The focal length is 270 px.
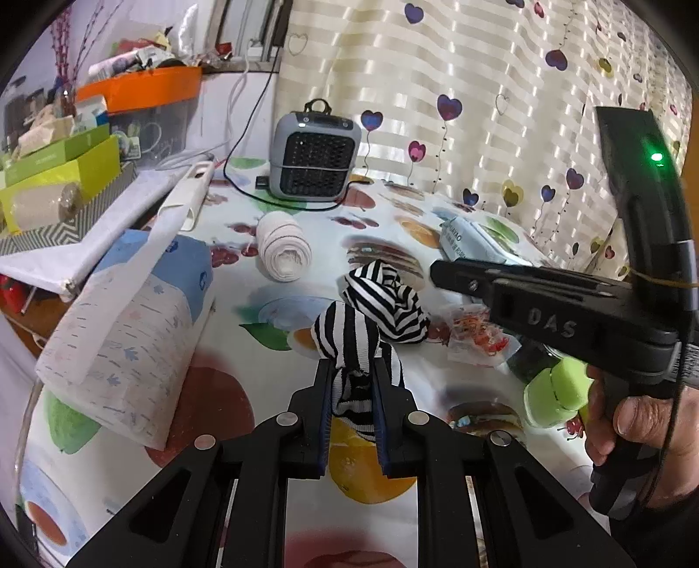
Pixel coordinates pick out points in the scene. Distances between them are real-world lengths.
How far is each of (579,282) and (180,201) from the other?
1.203 feet

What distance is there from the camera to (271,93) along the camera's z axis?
17.11 inches

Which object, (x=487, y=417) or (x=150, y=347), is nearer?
(x=150, y=347)

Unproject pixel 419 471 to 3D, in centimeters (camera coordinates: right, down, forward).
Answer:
(2.1, 5.1, 6.5)

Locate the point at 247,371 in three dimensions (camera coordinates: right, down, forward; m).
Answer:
(-0.073, 0.053, 0.179)

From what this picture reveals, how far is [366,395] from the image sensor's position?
0.353ft

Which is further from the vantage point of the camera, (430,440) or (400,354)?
(400,354)

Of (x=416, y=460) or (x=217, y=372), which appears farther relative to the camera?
(x=217, y=372)

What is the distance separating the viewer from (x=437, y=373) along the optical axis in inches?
8.49

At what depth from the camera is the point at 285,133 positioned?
286mm

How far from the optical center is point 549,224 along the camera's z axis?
0.65 metres

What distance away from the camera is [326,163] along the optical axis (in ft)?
1.09

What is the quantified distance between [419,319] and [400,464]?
16.8 cm

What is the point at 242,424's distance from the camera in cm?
15.1

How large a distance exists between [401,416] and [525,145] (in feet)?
2.39

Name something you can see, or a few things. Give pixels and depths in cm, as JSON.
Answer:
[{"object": "black-and-white striped cloth", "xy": [345, 332], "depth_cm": 12.7}, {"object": "tissue pack", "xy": [127, 332], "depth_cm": 10.3}, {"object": "rolled white cloth", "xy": [284, 254], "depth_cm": 22.4}, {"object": "snack wrapper", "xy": [476, 332], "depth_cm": 23.4}, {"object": "green cup", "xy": [559, 393], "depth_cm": 16.5}]

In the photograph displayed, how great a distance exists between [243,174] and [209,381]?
15.12 inches

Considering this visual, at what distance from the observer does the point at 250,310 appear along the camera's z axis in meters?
0.22
